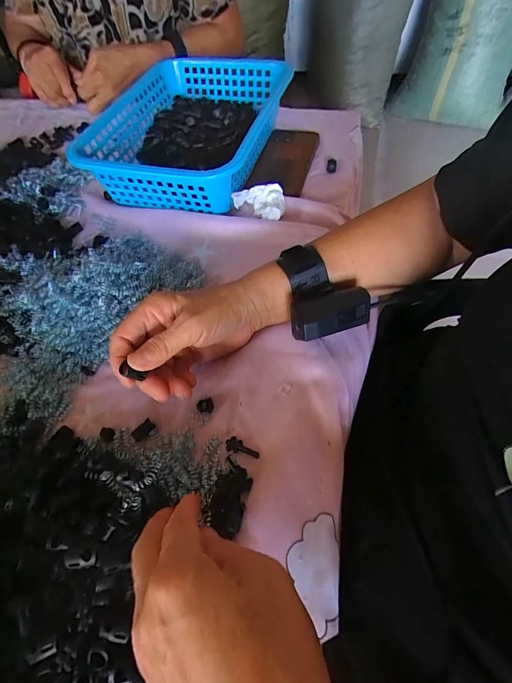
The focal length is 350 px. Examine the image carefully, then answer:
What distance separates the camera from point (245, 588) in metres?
0.154

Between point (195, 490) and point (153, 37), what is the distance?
2.786ft

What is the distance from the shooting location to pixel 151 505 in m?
0.254

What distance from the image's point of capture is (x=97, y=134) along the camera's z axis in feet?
1.471

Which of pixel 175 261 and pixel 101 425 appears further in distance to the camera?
pixel 175 261

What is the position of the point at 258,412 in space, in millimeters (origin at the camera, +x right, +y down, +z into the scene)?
(2, 61, 306)

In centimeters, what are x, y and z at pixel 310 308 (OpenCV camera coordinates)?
(4.6, -2.8, 29.7)

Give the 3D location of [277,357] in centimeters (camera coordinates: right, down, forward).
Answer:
(2.0, 1.5, 32.6)

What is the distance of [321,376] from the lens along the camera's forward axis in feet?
0.993

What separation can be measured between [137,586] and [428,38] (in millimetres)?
1829

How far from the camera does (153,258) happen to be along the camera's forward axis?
1.334ft

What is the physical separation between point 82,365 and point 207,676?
0.273 m

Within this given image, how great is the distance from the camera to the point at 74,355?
336 mm

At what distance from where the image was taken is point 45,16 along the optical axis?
0.673 metres

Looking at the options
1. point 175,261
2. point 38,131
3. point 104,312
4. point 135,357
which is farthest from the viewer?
point 38,131

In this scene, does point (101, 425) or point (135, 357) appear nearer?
point (135, 357)

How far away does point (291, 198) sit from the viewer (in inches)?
17.28

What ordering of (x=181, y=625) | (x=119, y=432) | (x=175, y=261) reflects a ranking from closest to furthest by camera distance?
1. (x=181, y=625)
2. (x=119, y=432)
3. (x=175, y=261)

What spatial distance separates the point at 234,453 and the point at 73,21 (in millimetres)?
831

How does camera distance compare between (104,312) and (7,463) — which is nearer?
(7,463)

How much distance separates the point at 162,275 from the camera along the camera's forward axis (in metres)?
0.384

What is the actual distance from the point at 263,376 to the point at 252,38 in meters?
1.542

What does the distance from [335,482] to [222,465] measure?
89mm
